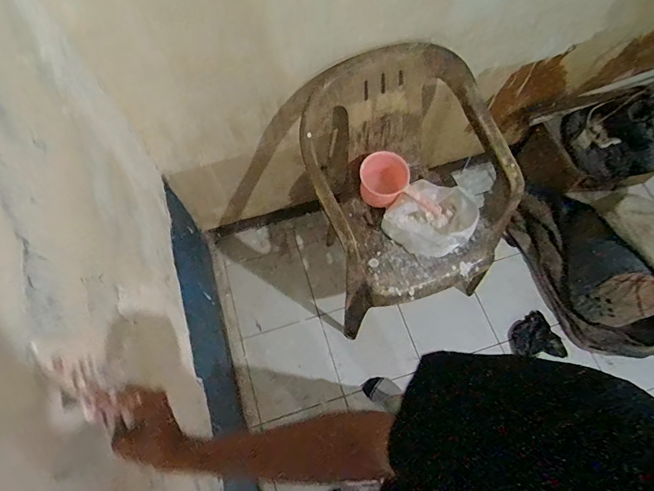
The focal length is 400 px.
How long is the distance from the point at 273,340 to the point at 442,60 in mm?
1144

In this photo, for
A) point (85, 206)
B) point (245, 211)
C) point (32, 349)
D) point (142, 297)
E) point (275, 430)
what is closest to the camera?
point (32, 349)

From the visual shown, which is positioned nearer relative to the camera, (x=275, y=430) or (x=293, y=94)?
(x=293, y=94)

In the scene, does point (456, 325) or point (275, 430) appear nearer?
point (275, 430)

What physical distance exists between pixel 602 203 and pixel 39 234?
200.4 cm

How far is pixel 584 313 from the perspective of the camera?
154.7cm

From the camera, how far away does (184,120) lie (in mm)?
1118

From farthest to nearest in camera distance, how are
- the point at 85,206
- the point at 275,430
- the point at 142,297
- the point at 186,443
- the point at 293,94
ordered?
1. the point at 275,430
2. the point at 293,94
3. the point at 142,297
4. the point at 85,206
5. the point at 186,443

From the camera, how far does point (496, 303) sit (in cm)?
162.2

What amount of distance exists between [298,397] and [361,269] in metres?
0.618

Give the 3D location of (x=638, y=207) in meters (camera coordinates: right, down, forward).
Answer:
(1.263, -0.153, 1.635)

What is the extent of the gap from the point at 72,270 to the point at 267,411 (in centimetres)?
106.7

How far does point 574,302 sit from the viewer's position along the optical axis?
1.572 meters

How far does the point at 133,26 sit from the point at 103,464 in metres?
0.837

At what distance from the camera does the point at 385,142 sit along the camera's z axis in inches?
51.13

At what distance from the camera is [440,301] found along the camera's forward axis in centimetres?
166.8

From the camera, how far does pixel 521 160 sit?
2.227 metres

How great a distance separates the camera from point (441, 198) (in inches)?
49.36

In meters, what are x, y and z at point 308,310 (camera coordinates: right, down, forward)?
(-0.075, 0.259, 1.608)

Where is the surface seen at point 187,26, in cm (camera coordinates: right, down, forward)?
(-31.1, -48.8, 89.9)

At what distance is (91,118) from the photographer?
0.788 m

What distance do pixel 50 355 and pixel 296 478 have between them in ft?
3.764

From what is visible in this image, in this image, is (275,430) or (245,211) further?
(245,211)
